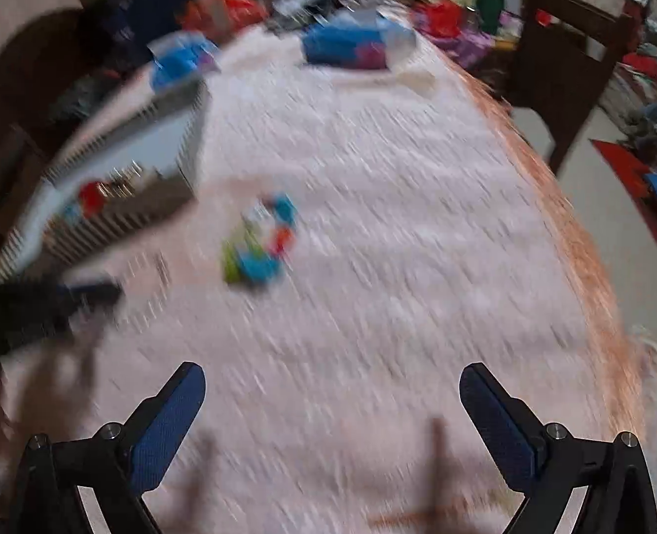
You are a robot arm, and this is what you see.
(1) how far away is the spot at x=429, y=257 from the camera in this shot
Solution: 0.172 m
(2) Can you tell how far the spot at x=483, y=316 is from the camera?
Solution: 0.148 m
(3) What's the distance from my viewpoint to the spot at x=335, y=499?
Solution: 0.112 m
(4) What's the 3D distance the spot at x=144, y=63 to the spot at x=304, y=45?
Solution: 0.714 m
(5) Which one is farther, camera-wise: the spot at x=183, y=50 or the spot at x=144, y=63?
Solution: the spot at x=144, y=63
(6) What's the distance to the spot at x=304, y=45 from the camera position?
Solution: 0.340 m
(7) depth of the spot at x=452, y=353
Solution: 0.141 m
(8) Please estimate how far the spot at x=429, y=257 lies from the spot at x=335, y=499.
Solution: 0.141 m
